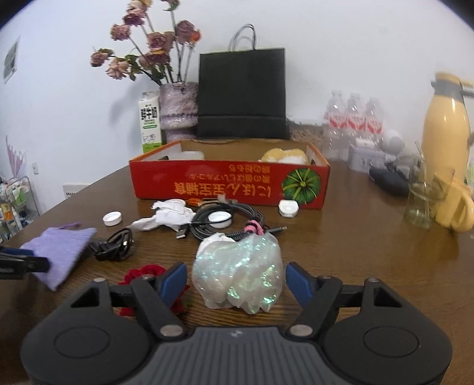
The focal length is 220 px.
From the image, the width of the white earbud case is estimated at 30 mm.
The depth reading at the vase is 589 mm.
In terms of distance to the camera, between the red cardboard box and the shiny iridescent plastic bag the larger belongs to the red cardboard box.
